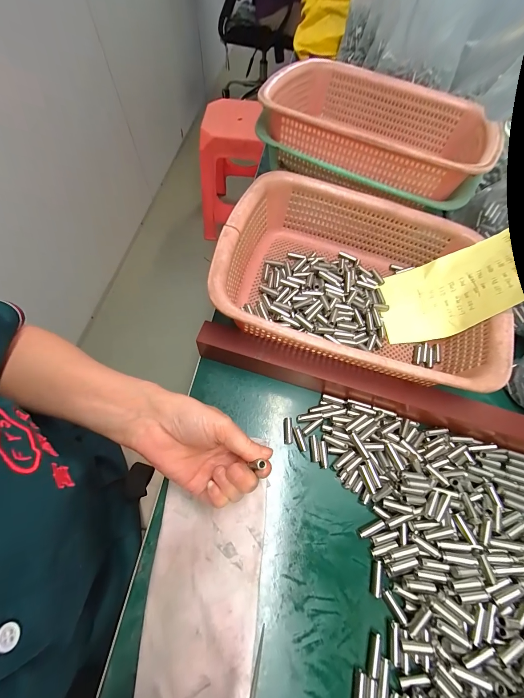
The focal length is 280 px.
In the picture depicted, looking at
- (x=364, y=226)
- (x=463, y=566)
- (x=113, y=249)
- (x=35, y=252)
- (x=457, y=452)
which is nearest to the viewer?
(x=463, y=566)

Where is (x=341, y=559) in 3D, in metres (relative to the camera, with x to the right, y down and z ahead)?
(0.068, 0.181, 0.239)

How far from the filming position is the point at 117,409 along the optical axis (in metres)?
0.22

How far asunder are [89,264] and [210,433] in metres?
1.54

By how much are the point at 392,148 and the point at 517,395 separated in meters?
0.31

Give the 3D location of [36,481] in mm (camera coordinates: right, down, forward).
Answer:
(-128, 75, 158)

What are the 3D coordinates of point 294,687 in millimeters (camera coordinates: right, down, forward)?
(23, 245, 201)

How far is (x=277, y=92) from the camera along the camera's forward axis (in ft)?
1.23

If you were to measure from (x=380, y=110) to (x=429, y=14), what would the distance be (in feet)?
0.35

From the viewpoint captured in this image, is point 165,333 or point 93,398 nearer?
point 93,398

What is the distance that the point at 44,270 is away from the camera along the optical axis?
42.6 centimetres

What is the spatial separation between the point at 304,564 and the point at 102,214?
1415mm

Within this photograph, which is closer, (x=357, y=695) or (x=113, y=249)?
(x=357, y=695)

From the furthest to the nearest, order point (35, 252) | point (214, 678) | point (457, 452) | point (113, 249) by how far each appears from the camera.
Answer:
1. point (113, 249)
2. point (35, 252)
3. point (457, 452)
4. point (214, 678)

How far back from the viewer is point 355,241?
378 millimetres

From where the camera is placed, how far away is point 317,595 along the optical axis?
0.23m

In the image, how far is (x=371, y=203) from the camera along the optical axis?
1.098 ft

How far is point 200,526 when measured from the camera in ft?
0.78

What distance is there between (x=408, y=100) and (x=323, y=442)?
52.4 centimetres

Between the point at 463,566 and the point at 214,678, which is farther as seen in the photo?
the point at 463,566

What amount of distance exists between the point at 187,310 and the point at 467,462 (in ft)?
5.16

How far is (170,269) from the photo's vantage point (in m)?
1.56

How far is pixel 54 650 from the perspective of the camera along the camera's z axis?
0.495 feet
